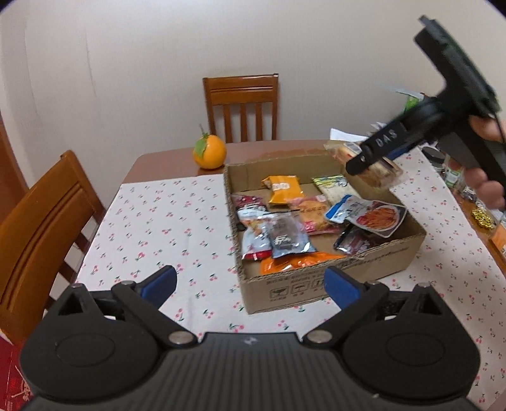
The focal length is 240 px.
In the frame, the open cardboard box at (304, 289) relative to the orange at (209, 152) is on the right.
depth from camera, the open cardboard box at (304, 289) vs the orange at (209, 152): closer
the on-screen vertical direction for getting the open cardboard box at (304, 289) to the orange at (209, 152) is up
